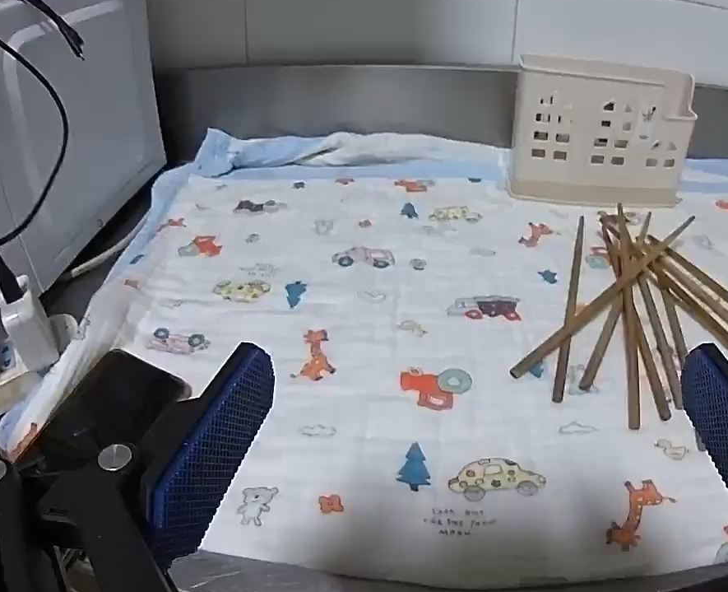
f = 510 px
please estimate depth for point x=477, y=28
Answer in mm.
515
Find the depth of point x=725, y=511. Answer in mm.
210
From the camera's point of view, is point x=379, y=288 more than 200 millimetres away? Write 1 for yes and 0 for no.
1
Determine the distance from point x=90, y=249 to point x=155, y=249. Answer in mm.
85
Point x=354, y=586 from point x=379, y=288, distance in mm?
233
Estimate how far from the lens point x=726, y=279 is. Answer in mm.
367
